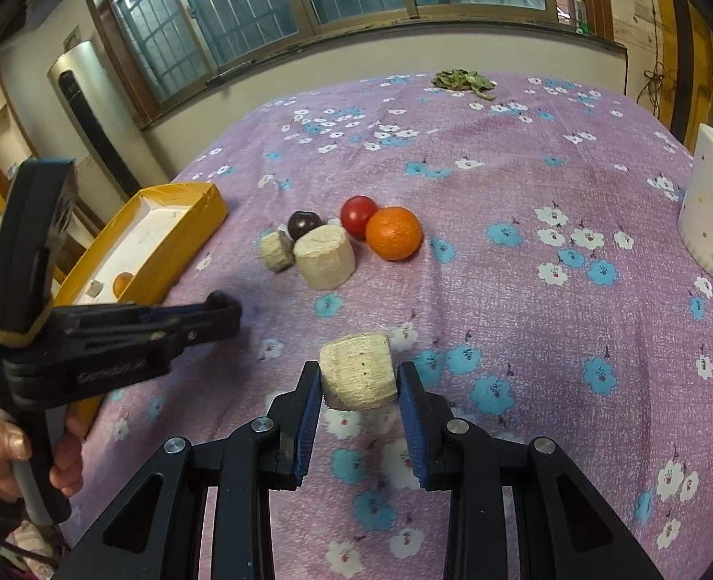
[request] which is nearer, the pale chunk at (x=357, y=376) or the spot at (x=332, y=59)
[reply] The pale chunk at (x=357, y=376).
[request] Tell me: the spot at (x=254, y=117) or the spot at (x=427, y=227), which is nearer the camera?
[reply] The spot at (x=427, y=227).
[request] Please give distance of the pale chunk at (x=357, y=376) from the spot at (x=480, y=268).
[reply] About 0.110 meters.
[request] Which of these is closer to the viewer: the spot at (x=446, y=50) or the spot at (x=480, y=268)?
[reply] The spot at (x=480, y=268).
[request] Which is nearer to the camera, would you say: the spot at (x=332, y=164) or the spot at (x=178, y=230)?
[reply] The spot at (x=178, y=230).
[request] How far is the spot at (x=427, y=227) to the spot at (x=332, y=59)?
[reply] About 1.221 meters.
